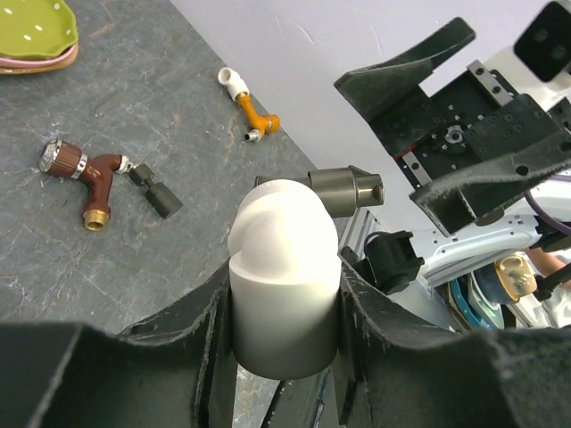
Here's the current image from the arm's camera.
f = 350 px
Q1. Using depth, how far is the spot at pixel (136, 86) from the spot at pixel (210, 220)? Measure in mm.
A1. 244

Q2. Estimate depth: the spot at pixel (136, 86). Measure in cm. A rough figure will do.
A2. 54

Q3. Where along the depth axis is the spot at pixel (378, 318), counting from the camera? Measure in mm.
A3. 83

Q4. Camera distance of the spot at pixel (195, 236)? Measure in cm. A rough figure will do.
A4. 47

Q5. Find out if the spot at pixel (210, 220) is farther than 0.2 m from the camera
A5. yep

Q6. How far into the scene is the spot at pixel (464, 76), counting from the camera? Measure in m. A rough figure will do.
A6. 0.27

